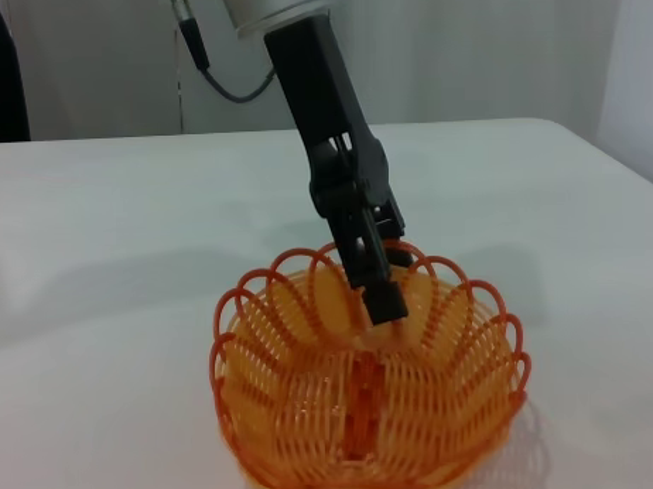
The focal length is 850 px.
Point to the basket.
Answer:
[371, 407]

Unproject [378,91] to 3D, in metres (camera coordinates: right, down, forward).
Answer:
(0.087, -0.260, 1.445)

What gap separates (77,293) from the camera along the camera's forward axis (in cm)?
50.9

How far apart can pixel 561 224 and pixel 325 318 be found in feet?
0.875

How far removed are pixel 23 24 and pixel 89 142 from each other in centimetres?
93.9

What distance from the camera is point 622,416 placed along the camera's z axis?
0.432 m

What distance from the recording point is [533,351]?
0.480 m

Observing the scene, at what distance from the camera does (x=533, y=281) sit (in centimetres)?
55.4

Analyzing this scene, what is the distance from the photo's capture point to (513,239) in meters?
0.608

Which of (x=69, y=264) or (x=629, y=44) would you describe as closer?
(x=69, y=264)

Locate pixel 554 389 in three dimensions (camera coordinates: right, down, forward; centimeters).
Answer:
(12.0, 7.6, 44.9)

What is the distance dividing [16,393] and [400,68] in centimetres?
100.7

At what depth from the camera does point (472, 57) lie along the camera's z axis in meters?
1.083

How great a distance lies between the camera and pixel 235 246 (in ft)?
1.880

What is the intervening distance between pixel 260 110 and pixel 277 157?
3.312 feet

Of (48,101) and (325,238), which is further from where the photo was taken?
(48,101)

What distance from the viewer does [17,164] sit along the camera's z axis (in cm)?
67.7

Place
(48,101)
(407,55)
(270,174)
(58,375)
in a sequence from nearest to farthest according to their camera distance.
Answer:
(58,375), (270,174), (407,55), (48,101)
